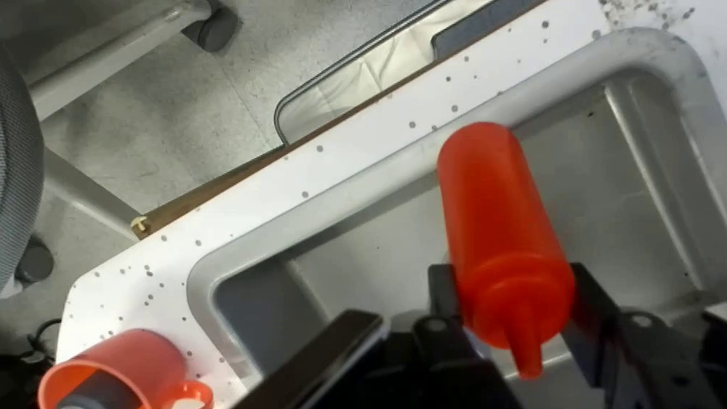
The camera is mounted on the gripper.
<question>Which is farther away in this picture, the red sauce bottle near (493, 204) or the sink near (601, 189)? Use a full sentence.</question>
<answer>Of the red sauce bottle near (493, 204) and the sink near (601, 189), the one with the larger depth is the sink.</answer>
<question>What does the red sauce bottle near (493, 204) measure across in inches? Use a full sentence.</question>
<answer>The real-world width of the red sauce bottle near (493, 204) is close to 1.3 in.</answer>
